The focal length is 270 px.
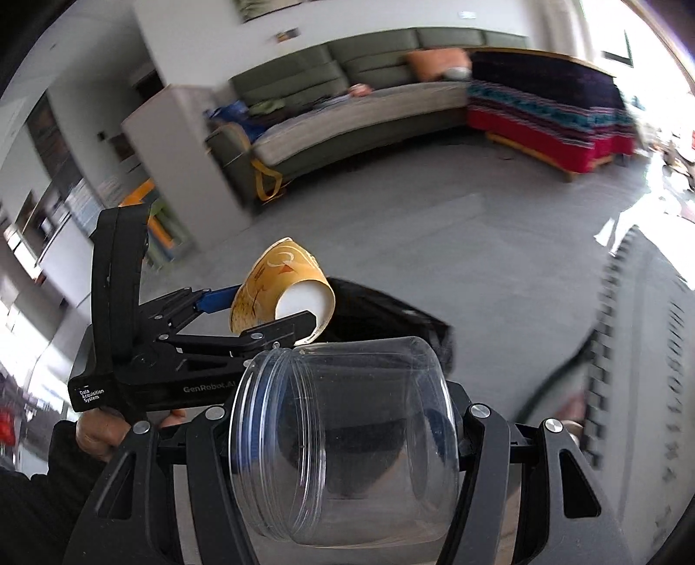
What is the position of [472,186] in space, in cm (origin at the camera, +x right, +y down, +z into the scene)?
(59.1, -51.9, 110.8)

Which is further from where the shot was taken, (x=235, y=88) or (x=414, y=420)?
(x=235, y=88)

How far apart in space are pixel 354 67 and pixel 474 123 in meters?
0.97

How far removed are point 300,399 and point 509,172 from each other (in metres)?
1.51

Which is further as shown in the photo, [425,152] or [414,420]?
[425,152]

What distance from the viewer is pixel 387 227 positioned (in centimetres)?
106.2

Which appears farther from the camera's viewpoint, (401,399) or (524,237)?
(524,237)

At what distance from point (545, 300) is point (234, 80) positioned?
2.28 m

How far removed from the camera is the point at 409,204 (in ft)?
3.72

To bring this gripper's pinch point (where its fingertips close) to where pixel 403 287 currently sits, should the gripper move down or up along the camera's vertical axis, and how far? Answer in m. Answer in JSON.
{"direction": "up", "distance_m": 0.060}

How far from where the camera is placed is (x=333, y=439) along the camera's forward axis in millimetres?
79

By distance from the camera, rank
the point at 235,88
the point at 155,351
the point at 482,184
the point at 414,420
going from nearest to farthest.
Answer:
the point at 414,420
the point at 155,351
the point at 482,184
the point at 235,88

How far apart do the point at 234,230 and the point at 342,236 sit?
0.72 m

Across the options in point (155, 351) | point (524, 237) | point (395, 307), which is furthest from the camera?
point (524, 237)

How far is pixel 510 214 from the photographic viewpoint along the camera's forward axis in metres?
0.91

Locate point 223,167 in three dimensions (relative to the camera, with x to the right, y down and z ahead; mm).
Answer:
(-683, -692, 1215)

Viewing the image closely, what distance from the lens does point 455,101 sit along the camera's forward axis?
1.22 metres

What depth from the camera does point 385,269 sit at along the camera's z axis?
90.9 centimetres

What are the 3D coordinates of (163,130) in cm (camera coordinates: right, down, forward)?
(-91.7, -80.8, 88.0)

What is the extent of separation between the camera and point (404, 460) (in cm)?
7.1

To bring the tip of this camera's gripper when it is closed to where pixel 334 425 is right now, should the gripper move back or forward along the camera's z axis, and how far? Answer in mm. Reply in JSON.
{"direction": "back", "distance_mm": 47}

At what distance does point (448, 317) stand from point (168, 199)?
1.44 metres

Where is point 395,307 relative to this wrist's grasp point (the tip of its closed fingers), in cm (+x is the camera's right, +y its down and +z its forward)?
(8.7, -1.3, 37.6)

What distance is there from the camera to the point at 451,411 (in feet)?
0.25

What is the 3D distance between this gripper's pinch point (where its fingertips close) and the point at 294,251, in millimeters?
124

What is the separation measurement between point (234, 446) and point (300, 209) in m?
1.44

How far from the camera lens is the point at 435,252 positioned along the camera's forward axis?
0.90 meters
